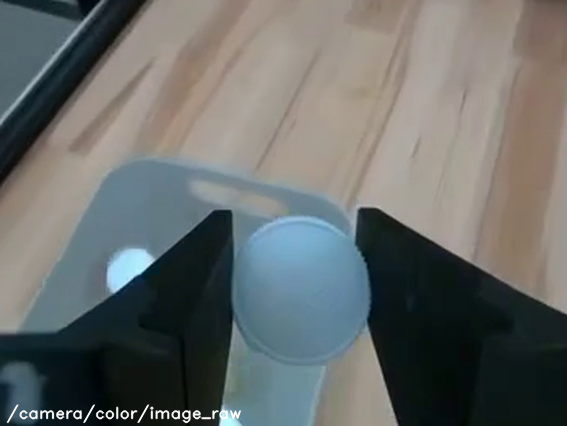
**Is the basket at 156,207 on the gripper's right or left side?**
Left.

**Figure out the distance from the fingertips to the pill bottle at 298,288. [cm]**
Approximately 2 cm.

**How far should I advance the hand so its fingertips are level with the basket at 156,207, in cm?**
Approximately 20 cm.

